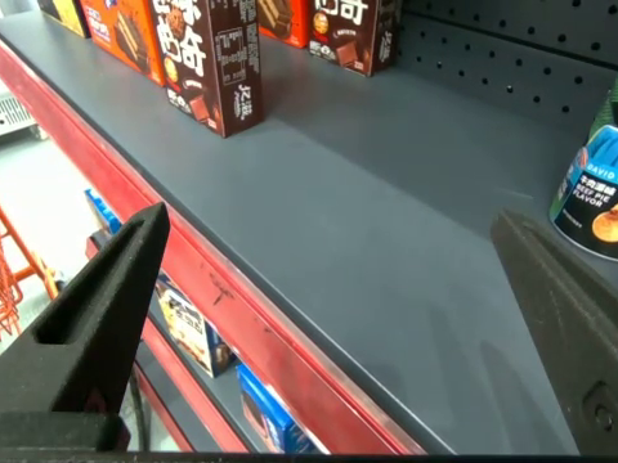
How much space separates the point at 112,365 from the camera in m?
0.085

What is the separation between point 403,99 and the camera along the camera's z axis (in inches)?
16.56

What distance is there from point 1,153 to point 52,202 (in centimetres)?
46.1

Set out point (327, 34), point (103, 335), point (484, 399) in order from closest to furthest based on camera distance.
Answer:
point (103, 335), point (484, 399), point (327, 34)

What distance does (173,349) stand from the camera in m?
0.663

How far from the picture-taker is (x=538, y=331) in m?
0.100

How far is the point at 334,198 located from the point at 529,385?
0.168m

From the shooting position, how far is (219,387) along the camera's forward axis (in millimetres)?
595

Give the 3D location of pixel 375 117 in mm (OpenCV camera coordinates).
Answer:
(62, -106, 394)

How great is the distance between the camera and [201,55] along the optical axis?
33.3 cm

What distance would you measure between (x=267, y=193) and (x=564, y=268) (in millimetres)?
237

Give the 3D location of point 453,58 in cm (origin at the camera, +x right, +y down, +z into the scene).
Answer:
(14.8, -17.7, 43.3)

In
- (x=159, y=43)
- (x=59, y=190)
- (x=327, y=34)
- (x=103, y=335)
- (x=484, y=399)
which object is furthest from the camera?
(x=59, y=190)

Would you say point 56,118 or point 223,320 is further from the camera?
point 56,118

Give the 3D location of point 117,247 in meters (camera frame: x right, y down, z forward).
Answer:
(-0.046, 0.004, 0.100)

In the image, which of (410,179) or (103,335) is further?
(410,179)

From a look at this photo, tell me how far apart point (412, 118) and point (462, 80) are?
93 millimetres

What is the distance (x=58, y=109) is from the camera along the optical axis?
0.417m

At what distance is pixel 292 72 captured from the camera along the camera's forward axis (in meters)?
0.464

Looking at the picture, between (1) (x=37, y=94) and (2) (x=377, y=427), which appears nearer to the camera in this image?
(2) (x=377, y=427)

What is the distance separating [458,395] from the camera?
0.206 m

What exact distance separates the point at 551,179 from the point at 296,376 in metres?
0.246

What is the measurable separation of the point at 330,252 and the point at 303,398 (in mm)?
90
